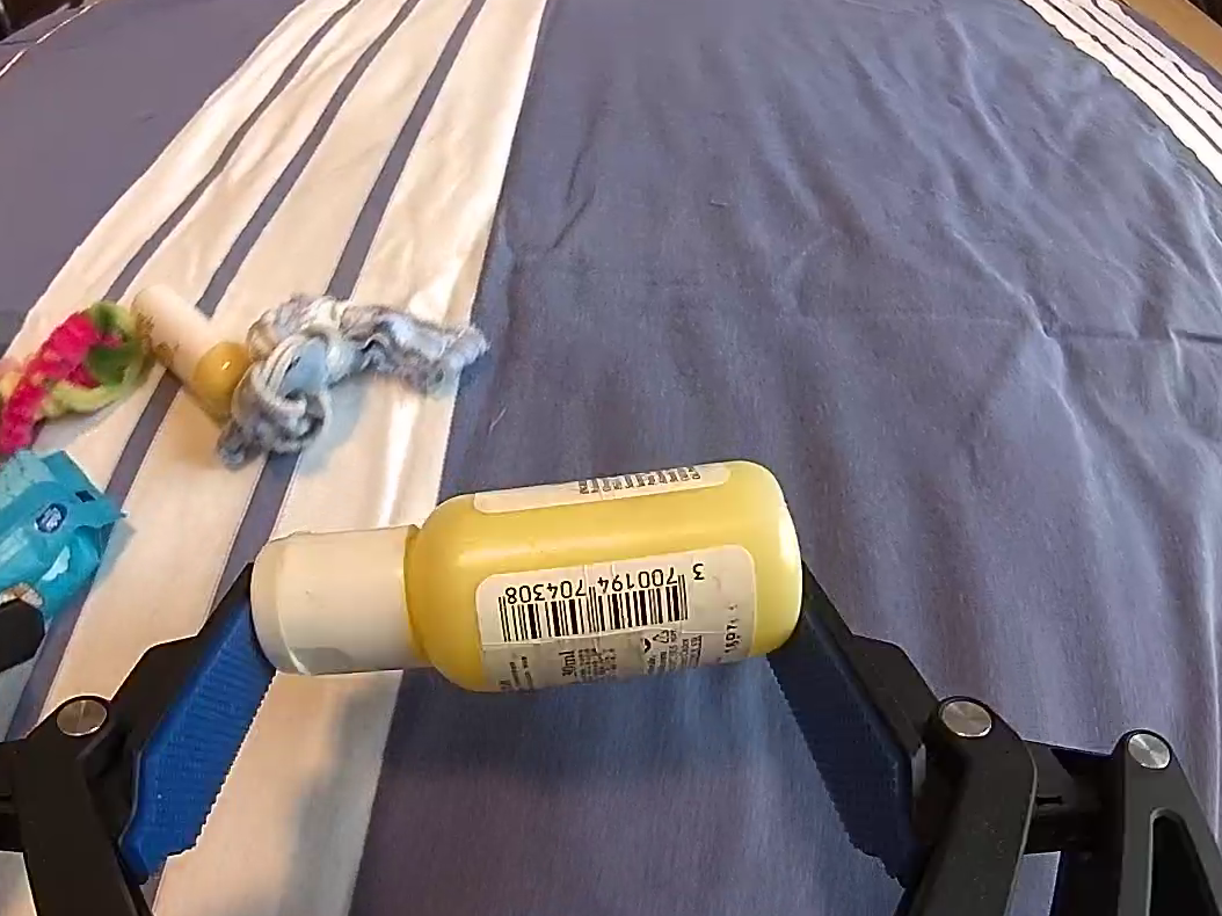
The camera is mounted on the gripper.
> How wide does the yellow bottle measure?
1.1 inches
